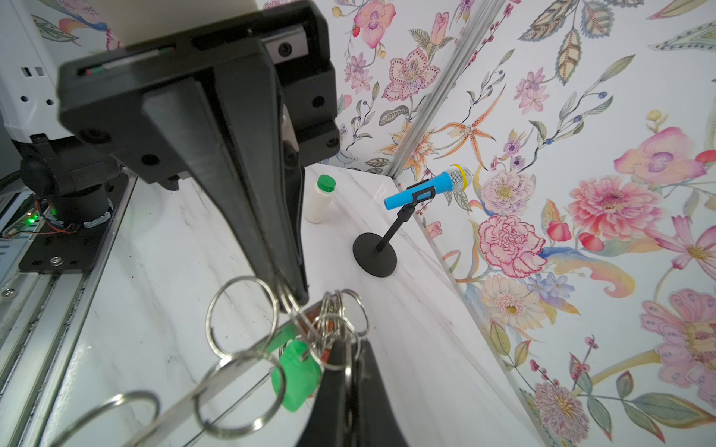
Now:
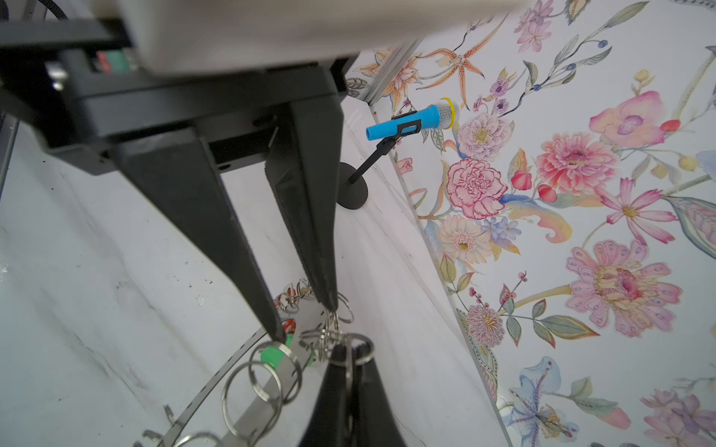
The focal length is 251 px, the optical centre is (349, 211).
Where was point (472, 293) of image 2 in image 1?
[534, 367]
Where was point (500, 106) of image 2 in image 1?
[517, 163]
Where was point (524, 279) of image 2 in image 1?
[594, 346]
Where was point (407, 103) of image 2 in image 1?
[428, 172]
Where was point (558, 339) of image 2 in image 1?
[665, 429]
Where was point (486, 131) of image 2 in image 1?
[509, 187]
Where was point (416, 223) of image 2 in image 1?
[454, 288]
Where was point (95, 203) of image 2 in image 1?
[160, 286]
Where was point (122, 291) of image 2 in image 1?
[172, 365]
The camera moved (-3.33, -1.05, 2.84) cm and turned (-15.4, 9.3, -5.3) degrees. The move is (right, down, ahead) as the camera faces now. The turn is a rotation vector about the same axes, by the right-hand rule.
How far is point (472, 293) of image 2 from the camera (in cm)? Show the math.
Same point in image 1: (534, 367)
Lens distortion: small, but non-square pixels can throw off triangulation
Estimated depth ≈ 62.8 cm
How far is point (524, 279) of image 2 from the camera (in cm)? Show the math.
Same point in image 1: (594, 346)
Lens distortion: small, but non-square pixels can throw off triangulation
Estimated depth ≈ 54.7 cm
